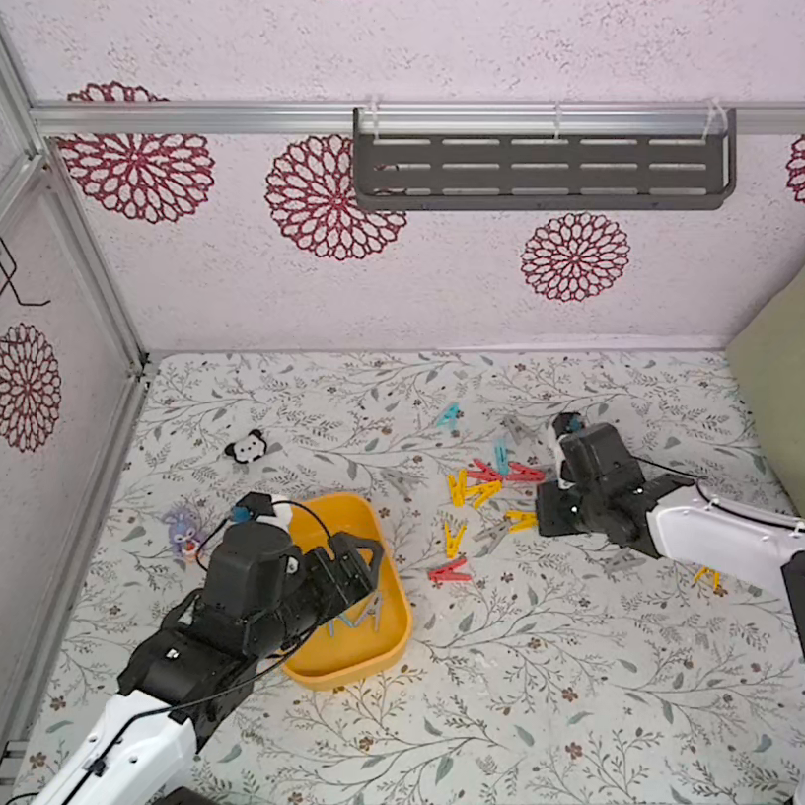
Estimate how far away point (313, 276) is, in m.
1.168
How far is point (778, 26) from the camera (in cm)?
88.6
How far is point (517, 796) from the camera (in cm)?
80.7
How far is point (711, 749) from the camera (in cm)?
84.0
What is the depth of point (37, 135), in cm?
94.5
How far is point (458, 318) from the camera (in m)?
1.238
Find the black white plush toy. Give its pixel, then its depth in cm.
(246, 450), 108.9 cm
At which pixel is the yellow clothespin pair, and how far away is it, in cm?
(462, 491), 105.1 cm
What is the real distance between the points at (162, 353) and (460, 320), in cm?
51.6
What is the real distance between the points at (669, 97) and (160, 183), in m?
0.705
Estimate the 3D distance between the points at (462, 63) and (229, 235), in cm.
43.0
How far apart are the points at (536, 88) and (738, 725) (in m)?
0.819
